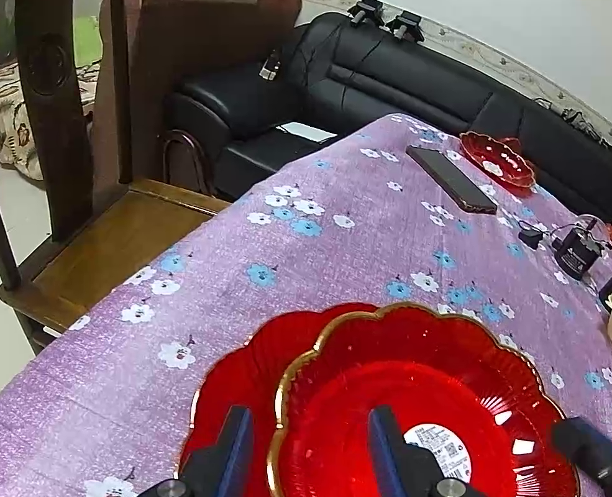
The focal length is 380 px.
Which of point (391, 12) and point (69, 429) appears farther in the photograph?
point (391, 12)

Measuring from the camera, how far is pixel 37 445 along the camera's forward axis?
140 millimetres

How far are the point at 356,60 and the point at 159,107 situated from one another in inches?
30.88

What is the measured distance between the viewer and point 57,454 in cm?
14.1

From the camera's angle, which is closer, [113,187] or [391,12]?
[113,187]

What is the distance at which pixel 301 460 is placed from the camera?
13.6 centimetres

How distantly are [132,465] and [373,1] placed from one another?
1.828m

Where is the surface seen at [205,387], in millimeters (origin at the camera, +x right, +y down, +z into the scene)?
(-45, 61, 158)

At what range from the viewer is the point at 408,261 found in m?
0.347

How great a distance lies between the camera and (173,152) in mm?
1341

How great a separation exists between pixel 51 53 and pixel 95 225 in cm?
34.8

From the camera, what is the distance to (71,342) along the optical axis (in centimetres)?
19.4

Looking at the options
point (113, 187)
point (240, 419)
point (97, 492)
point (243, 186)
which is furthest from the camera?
point (243, 186)

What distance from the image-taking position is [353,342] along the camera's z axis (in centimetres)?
18.0

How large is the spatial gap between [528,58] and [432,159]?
4.310 feet

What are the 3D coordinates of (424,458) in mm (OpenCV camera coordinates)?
(31, 53, 84)

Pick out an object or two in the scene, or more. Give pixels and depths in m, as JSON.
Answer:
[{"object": "dark phone", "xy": [450, 186], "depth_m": 0.507}, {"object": "table", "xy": [164, 357], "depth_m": 0.204}, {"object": "small red dish", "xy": [499, 161], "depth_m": 0.672}, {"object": "wooden chair", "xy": [64, 146], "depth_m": 0.540}]

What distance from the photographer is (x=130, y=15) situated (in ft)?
2.938
